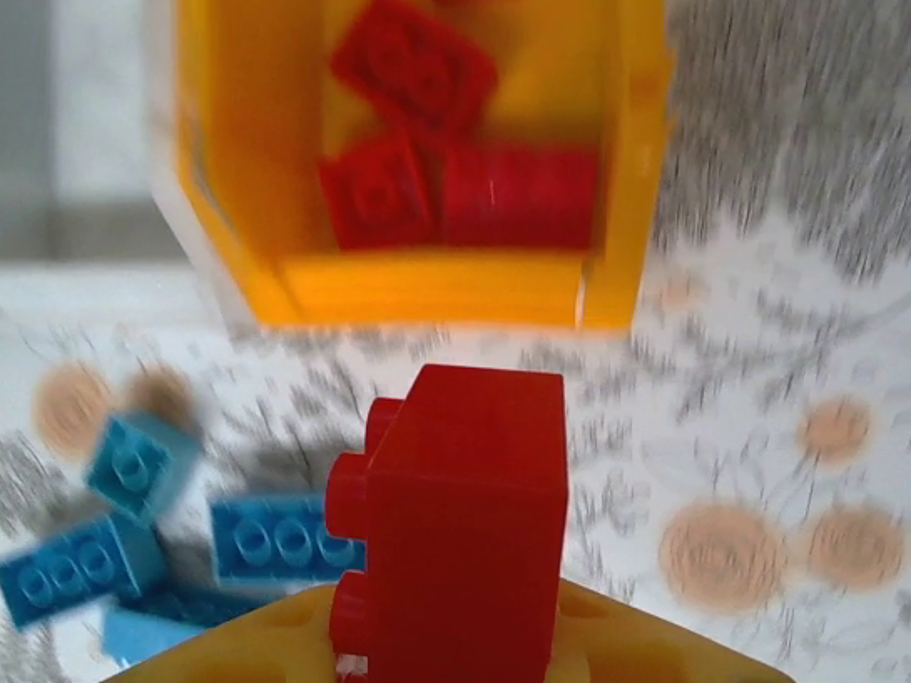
Before the grasp: does the red lego near 407,62 fit within a 8 centimeters grip aperture?
=> Yes
Could you work out the distance between the red lego near 407,62 and the orange-yellow container near 574,37? Reply in plain English.
=> They're about 5.8 centimeters apart.
Can you estimate how long the red lego near 407,62 is? Reply in plain English.
=> Approximately 5.2 centimeters.
